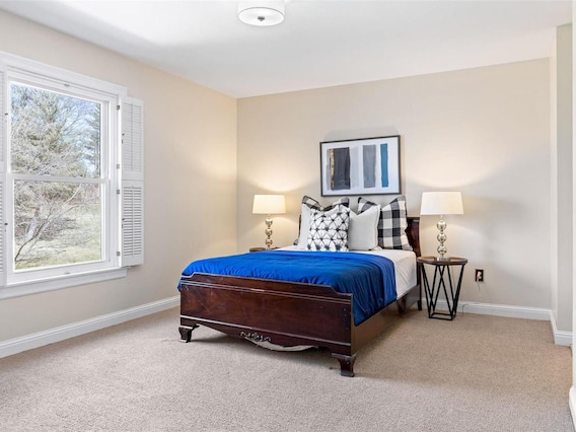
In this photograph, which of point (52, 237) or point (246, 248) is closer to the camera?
point (52, 237)

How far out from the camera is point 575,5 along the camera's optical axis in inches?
84.9

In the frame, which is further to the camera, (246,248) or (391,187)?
(246,248)

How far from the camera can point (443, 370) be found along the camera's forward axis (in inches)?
111

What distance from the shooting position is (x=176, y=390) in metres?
2.51

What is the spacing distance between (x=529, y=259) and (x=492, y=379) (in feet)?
6.39

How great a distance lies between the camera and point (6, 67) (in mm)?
3092

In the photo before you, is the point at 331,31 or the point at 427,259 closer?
the point at 331,31

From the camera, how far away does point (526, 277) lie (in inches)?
165

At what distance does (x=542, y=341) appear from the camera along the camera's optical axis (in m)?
3.40

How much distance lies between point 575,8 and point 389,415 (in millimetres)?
2214

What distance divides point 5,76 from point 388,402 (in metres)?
3.29

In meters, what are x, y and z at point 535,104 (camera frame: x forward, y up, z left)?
(4.13, 1.04, -2.33)

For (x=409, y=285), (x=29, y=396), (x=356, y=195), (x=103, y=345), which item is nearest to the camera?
(x=29, y=396)

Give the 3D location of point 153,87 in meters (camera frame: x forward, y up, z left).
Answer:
(4.39, 1.29, 1.35)

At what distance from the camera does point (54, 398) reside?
7.90ft

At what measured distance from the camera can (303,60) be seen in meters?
4.16

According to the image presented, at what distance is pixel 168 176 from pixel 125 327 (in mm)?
1573

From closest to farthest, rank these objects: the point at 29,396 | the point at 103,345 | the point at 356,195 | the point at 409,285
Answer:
the point at 29,396, the point at 103,345, the point at 409,285, the point at 356,195

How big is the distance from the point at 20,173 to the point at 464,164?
3.95 metres

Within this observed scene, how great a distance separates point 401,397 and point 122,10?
3.14m

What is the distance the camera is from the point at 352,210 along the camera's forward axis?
4.82 meters

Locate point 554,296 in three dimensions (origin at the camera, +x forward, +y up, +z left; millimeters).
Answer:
(3806, -698, -2304)
